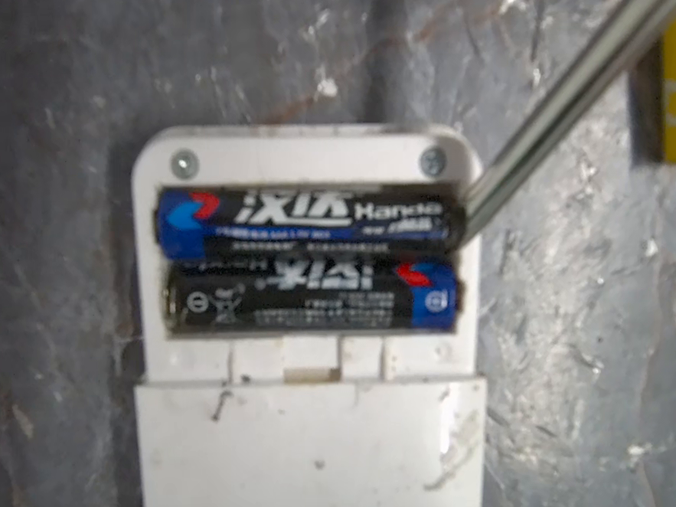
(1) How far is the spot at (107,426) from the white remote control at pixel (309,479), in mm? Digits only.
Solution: 41
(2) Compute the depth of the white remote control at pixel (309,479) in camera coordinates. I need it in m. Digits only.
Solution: 0.077
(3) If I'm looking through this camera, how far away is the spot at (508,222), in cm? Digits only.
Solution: 9.4
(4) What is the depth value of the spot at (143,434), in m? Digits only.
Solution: 0.075
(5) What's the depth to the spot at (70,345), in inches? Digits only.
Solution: 3.5
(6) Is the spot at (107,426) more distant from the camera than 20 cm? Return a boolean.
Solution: false
